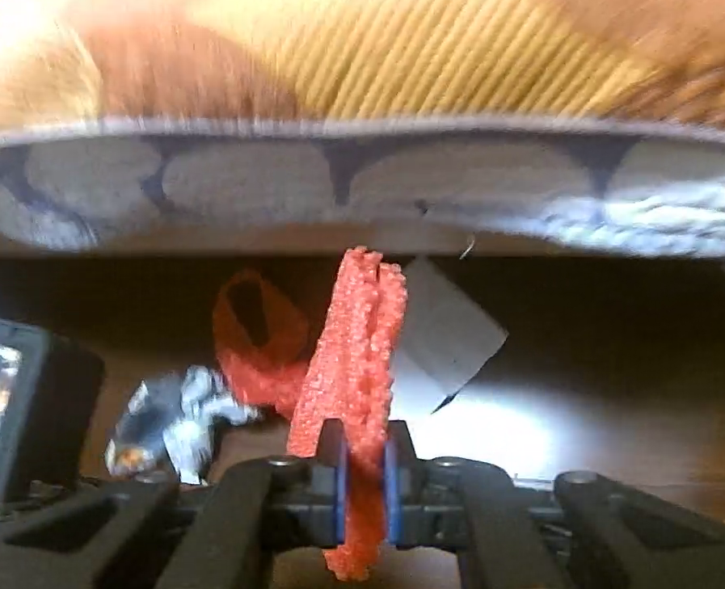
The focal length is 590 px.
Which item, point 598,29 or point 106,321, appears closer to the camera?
point 598,29

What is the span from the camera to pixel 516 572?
63mm

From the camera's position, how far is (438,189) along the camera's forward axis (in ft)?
0.968

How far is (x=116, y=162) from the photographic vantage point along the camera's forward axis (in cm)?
31.8

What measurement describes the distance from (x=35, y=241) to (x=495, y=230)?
0.331m

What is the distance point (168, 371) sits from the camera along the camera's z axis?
2.064 feet

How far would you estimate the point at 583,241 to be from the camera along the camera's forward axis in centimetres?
28.4

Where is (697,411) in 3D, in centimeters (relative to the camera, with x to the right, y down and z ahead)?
(29.4, 10.3, 46.6)

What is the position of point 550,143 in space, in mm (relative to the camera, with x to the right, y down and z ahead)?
(82, -66, 248)

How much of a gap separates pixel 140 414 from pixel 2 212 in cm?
25.4

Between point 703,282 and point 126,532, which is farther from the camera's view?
point 703,282

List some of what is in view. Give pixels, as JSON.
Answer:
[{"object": "net bag", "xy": [256, 342]}]

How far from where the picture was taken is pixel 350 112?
0.250 meters

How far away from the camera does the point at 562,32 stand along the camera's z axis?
0.676 ft

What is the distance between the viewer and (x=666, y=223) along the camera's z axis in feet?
0.846

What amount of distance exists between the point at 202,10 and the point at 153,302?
481mm

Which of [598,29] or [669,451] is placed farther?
[669,451]

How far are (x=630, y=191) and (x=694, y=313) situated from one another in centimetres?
30.9
